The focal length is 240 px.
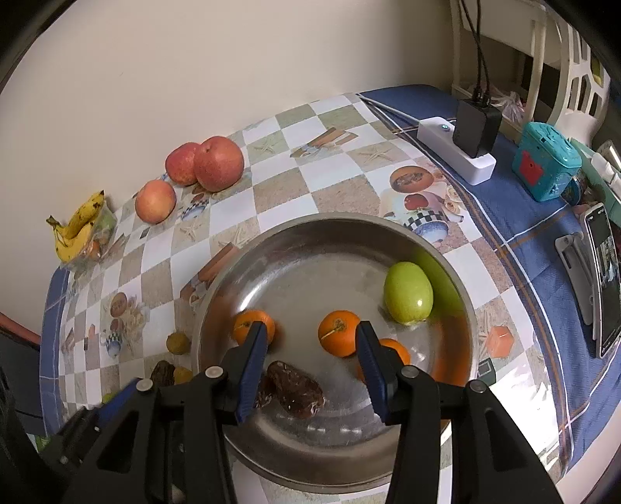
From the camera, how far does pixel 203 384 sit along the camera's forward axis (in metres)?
0.069

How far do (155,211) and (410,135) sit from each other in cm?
39.8

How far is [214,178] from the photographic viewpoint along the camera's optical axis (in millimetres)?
286

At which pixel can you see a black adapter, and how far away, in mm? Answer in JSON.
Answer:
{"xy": [477, 127], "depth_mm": 175}

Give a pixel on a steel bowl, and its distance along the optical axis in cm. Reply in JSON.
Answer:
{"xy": [330, 223], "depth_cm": 21.2}

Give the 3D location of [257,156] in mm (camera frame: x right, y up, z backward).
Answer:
(-81, 173, -341)

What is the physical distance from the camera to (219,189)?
312 millimetres

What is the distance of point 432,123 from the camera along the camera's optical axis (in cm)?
24.8

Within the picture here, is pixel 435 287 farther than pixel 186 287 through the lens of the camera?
No

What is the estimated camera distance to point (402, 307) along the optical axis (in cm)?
16.2

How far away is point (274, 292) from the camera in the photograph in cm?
22.6

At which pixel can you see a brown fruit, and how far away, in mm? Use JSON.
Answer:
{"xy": [162, 372], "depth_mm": 193}

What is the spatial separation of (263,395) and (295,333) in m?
0.062

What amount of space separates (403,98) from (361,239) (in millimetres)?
341

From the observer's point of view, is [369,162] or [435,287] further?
[369,162]

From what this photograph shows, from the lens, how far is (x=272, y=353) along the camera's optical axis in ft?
0.661

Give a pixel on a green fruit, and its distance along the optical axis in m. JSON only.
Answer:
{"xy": [407, 292], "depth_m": 0.162}

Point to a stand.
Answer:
[574, 271]

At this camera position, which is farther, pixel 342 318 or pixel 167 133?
pixel 167 133

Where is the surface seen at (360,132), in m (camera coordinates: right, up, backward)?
(0.077, 0.202, -0.311)

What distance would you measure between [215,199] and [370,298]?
25.0 cm

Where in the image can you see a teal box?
(543, 166)

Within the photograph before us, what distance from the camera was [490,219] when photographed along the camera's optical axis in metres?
0.195
